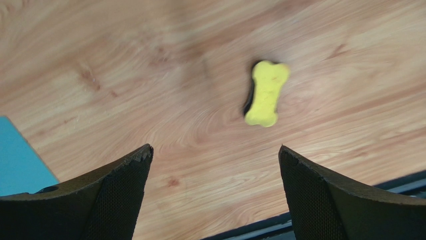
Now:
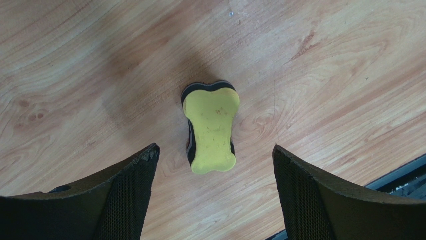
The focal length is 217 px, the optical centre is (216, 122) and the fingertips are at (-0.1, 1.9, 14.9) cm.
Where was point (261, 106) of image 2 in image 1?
[300, 88]
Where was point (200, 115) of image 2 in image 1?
[261, 78]
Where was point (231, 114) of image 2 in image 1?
[281, 83]
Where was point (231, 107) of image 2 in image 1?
[282, 77]
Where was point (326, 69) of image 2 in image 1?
[350, 71]
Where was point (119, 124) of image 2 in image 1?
[207, 77]
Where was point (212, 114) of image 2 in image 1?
[269, 80]
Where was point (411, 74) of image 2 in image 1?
[415, 90]
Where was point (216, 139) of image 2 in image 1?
[267, 99]
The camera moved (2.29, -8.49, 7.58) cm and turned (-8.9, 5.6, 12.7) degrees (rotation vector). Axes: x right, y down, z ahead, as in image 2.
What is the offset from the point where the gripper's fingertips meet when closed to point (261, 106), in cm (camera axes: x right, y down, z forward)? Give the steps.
Same point in image 1: (300, 88)
Lens distortion: small
Corrected for the turn = (300, 88) rotated by (8.9, -5.6, -12.7) degrees = (266, 38)
Shift in y = 38 - 106 = -68 px
Pixels from centre = 38 - 122 = -84 px
Depth = (focal length * move down - pixels from centre * move ahead) / shift = (217 * (-8.49) - (-84) * 7.58) / (-68) = (-1842.33 - (-636.72)) / (-68) = -1205.61 / (-68) = 17.7 cm
Right of the camera = (x - centre x) * depth / focal length = (261 - 216) * 17.7 / 217 = 3.7 cm
Down from the camera = (y - centre y) * depth / focal length = (106 - 122) * 17.7 / 217 = -1.3 cm
Offset = (right, down, depth) - fingertips = (3.7, -1.3, 17.7) - (-0.1, 1.9, 14.9) = (3.8, -3.2, 2.8) cm
Between the fingers? no
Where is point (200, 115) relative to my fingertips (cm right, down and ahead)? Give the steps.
Same point in image 1: (261, 78)
Lens distortion: small
Corrected for the turn = (261, 78) rotated by (8.9, -5.6, -12.7) degrees = (226, 36)
Shift in y = 36 - 115 = -79 px
Pixels from centre = 36 - 122 = -86 px
Depth = (focal length * move down - pixels from centre * move ahead) / shift = (217 * (-8.49) - (-86) * 7.58) / (-79) = (-1842.33 - (-651.88)) / (-79) = -1190.45 / (-79) = 15.1 cm
Right of the camera = (x - centre x) * depth / focal length = (200 - 216) * 15.1 / 217 = -1.1 cm
Down from the camera = (y - centre y) * depth / focal length = (115 - 122) * 15.1 / 217 = -0.5 cm
Offset = (right, down, depth) - fingertips = (-1.1, -0.5, 15.1) - (-0.1, 1.9, 14.9) = (-1.0, -2.4, 0.2) cm
Between the fingers? no
